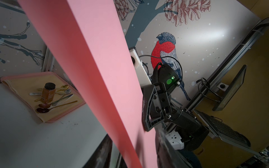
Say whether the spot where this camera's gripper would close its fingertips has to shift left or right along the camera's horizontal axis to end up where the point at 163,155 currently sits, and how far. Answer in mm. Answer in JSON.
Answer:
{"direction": "right", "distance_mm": 23}

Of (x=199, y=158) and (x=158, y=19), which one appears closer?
(x=158, y=19)

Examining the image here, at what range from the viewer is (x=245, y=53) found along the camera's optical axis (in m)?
0.540

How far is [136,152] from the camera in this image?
3.33 inches

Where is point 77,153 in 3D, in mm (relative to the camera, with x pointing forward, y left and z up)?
(425, 257, -301)

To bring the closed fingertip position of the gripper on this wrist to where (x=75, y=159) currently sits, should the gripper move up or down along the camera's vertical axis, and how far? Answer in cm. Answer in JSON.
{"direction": "down", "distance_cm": 26.0}

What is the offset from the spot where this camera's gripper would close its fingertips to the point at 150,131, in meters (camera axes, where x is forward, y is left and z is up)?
(0.047, -0.025, -0.020)

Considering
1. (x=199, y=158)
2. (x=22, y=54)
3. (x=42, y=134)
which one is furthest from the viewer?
(x=199, y=158)

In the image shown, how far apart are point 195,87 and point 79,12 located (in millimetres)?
732

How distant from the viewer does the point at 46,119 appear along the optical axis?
45.6 centimetres

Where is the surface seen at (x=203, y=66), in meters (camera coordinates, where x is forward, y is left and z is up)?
(0.587, -0.433, 0.090)

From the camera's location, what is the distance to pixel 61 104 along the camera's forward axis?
1.864 ft

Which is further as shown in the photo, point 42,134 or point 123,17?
point 123,17

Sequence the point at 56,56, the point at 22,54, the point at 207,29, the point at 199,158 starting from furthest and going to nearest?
the point at 199,158 → the point at 22,54 → the point at 207,29 → the point at 56,56

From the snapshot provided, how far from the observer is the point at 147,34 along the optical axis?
0.576 m

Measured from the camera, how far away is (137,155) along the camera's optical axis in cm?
8.6

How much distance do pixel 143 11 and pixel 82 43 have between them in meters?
0.622

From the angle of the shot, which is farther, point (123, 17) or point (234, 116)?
point (234, 116)

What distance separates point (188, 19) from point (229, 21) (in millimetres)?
210

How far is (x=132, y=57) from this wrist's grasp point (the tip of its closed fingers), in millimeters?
120

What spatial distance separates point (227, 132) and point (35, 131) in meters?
0.955

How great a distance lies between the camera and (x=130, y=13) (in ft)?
1.819

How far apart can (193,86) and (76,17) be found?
726mm

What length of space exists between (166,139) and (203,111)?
0.755m

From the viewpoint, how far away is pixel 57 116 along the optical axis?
50.3cm

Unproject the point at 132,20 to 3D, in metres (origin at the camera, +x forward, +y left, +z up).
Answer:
(0.564, 0.009, 0.346)

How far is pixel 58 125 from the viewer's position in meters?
0.474
